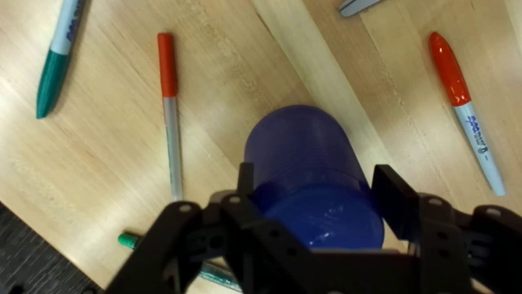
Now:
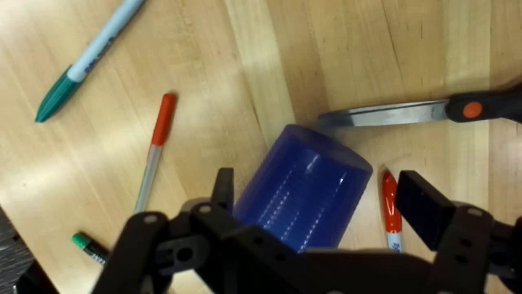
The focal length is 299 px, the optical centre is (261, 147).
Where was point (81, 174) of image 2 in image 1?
[104, 165]
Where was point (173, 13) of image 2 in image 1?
out of view
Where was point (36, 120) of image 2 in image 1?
[38, 117]
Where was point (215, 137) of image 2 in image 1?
[228, 67]
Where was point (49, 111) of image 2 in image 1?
[47, 103]
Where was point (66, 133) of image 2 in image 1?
[73, 123]
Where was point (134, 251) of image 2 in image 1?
on the gripper
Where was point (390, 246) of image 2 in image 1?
[464, 122]
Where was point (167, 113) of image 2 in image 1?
[168, 54]
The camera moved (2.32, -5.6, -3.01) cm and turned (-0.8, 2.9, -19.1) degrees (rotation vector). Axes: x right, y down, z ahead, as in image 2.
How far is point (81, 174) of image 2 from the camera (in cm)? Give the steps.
Same point in image 1: (104, 165)
Lens distortion: small
Without the rotation = (104, 165) rotated by (0.8, -2.9, 19.1) degrees = (88, 105)
Parallax in y = 105 − 174 = -69 px
Pixels from centre = 105 − 147 = -42 px
Depth = (focal length × move down − pixels from centre × move ahead) / parallax = (299 × (-5.6) − (-42) × (-3.01)) / (-69) = (-1674.4 − 126.42) / (-69) = -1800.82 / (-69) = 26.1 cm
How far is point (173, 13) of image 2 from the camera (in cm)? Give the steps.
Same point in image 1: out of view, so can't triangulate
Depth by eye ≈ 20.1 cm
